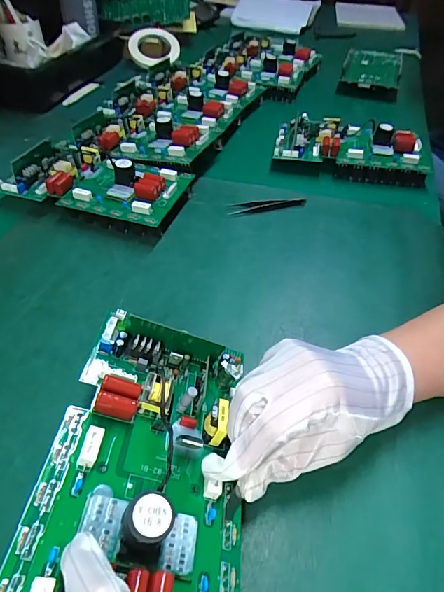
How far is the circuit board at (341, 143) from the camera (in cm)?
61.9
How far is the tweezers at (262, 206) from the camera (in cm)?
53.8
